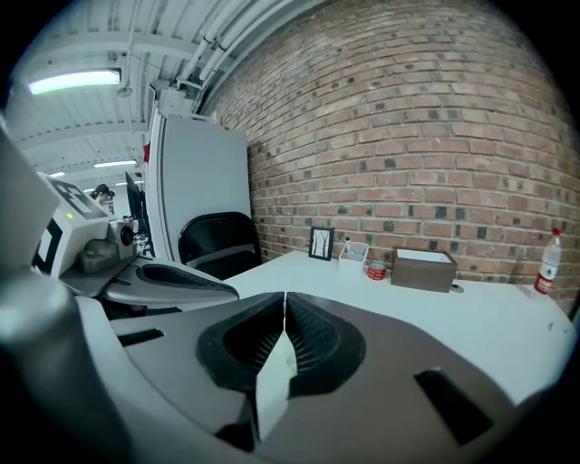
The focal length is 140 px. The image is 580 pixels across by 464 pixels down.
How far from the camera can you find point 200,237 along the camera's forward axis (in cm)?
57.8

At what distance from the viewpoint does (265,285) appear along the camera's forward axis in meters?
0.439

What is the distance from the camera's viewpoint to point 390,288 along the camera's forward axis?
34.7 centimetres

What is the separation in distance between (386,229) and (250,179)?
2.834 feet

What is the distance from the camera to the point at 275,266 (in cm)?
57.5

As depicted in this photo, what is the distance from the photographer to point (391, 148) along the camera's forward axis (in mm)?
385

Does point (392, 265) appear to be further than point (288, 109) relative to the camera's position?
No

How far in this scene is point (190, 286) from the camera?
91 mm

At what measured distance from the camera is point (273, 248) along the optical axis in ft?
2.907

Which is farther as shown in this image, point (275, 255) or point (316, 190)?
point (275, 255)

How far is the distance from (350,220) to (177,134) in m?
0.890

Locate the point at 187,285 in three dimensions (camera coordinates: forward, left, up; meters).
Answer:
(0.091, 0.082, -0.047)

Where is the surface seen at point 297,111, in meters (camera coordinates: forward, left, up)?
(0.590, -0.045, 0.609)

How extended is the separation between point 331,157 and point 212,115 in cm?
134.8

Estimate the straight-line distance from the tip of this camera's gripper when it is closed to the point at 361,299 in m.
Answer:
0.337

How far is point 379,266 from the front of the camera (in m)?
0.414

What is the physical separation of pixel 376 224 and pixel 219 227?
0.709 m

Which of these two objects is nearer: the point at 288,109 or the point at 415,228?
the point at 415,228

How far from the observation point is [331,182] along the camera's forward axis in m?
0.566

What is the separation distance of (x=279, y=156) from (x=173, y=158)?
541 millimetres

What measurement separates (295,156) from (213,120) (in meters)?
1.094

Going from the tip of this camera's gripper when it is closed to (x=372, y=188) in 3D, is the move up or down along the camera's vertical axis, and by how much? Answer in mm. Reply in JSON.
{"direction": "up", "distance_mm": 202}

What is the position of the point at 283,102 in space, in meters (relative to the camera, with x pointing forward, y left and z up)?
(0.629, 0.034, 0.725)

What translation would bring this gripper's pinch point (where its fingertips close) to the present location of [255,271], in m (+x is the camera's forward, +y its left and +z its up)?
(0.435, 0.133, -0.126)

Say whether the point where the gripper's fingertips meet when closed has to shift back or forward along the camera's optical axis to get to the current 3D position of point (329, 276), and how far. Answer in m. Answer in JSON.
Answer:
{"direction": "forward", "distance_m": 0.360}

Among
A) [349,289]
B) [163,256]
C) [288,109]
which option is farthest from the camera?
[288,109]

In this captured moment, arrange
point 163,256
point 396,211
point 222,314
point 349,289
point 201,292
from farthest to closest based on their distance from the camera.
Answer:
point 163,256 → point 396,211 → point 349,289 → point 201,292 → point 222,314
